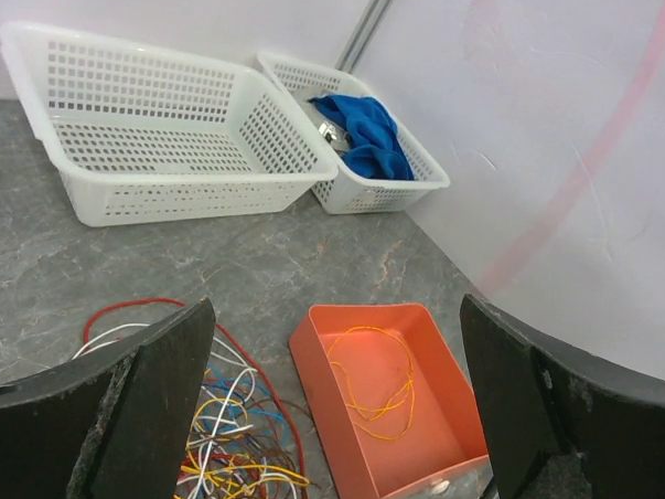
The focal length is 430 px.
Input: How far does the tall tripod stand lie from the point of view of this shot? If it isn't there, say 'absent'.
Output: absent
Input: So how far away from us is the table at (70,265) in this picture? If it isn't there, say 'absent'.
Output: Roughly 42.9 cm from the viewpoint.
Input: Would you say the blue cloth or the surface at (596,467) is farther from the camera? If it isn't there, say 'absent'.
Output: The blue cloth is the farther one.
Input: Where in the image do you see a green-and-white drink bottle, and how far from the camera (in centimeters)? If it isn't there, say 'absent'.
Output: absent
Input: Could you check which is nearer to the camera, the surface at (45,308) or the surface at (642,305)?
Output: the surface at (45,308)
